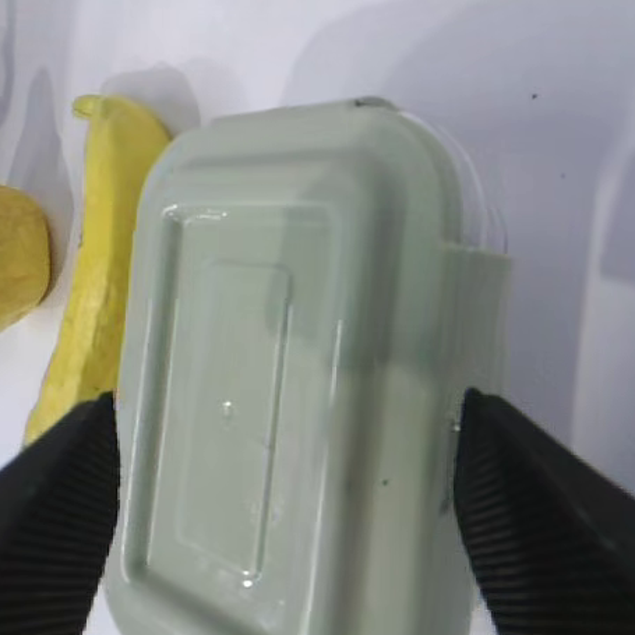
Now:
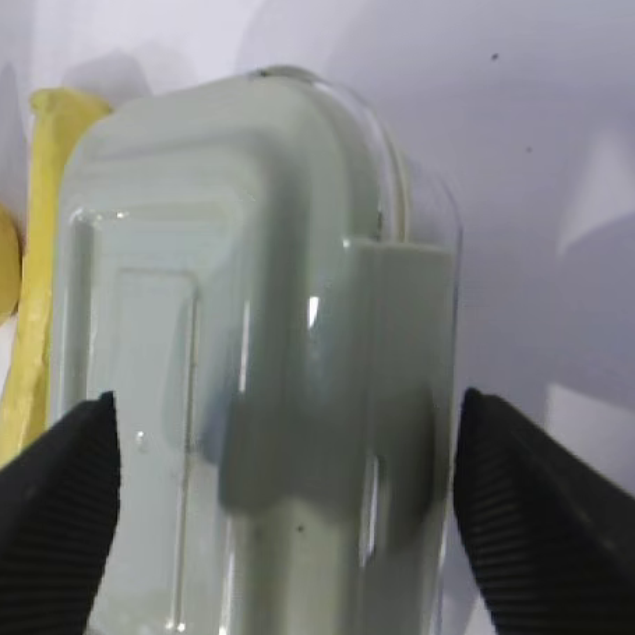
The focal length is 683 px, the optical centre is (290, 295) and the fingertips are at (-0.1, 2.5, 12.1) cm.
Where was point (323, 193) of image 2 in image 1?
[418, 205]
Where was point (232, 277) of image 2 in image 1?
[329, 271]
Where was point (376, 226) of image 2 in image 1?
[461, 234]
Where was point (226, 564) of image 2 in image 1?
[316, 511]
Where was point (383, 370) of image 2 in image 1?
[462, 353]
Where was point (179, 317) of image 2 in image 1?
[271, 304]
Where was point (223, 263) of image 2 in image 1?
[320, 259]
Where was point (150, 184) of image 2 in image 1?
[247, 189]
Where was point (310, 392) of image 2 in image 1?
[400, 369]
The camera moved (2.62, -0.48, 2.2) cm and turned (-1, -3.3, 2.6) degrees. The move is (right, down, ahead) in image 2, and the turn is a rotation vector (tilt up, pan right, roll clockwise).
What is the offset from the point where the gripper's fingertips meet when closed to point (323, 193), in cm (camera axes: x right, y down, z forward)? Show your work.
Match in image 1: (418, 205)
Lens distortion: small
Corrected for the turn = (418, 205) rotated by (1, 3.3, -2.6) degrees = (455, 185)
Parallax in x = 455 - 323 = 132 px
Pixels from centre = 455 - 290 = 165 px
Depth = (focal length · move right - pixels from centre · move ahead) / parallax = (683 · 2.62 - 165 · 2.2) / 132 = (1789.46 - 363) / 132 = 1426.46 / 132 = 10.8 cm
Right of the camera = (x - centre x) · depth / focal length = (323 - 290) · 10.8 / 683 = 0.5 cm
Down from the camera = (y - centre y) · depth / focal length = (193 - 295) · 10.8 / 683 = -1.6 cm
From the fingertips = (right, down, depth) - fingertips = (0.5, -1.6, 10.8) - (-0.1, 2.5, 12.1) = (0.6, -4.1, -1.3) cm
Between the fingers? no
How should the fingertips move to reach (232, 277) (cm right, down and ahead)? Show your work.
Match in image 1: (329, 271)
Lens distortion: small
Corrected for the turn = (329, 271) rotated by (1, 3.3, -2.6) degrees = (367, 256)
Parallax in x = 367 - 232 = 135 px
Pixels from centre = 367 - 290 = 77 px
Depth = (focal length · move right - pixels from centre · move ahead) / parallax = (683 · 2.62 - 77 · 2.2) / 135 = (1789.46 - 169.4) / 135 = 1620.06 / 135 = 12.0 cm
Right of the camera = (x - centre x) · depth / focal length = (232 - 290) · 12.0 / 683 = -1.0 cm
Down from the camera = (y - centre y) · depth / focal length = (277 - 295) · 12.0 / 683 = -0.3 cm
From the fingertips = (right, down, depth) - fingertips = (-1.0, -0.3, 12.0) - (-0.1, 2.5, 12.1) = (-0.9, -2.8, -0.1) cm
Between the fingers? no
